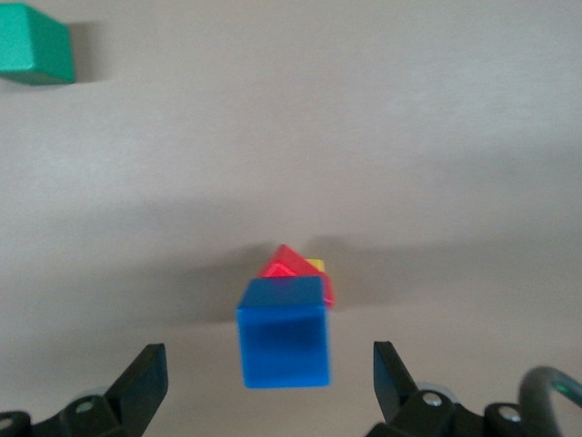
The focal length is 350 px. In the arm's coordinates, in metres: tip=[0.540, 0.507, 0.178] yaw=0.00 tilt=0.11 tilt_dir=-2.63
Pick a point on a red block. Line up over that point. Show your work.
Red block: pixel (293, 268)
Spot straight below the gripper: (274, 333)
Error right in the image ≈ 0.004 m
Error up in the image ≈ 0.013 m
Image right, in the arm's axes = (cos(yaw), sin(yaw)) = (cos(0.00), sin(0.00)) = (1.000, 0.000)
Image up, in the arm's axes = (-sin(yaw), cos(yaw)) = (0.000, 1.000)
Move = error right × image right + error up × image up = 0.004 × (1.000, 0.000) + 0.013 × (0.000, 1.000) = (0.004, 0.013) m
Target = tip + move = (0.540, 0.507) + (0.004, 0.013) = (0.544, 0.520) m
Distance to move = √(0.004² + 0.013²) = 0.014 m
Lined up before moving (within 0.02 m)? 0.014 < 0.02, so yes
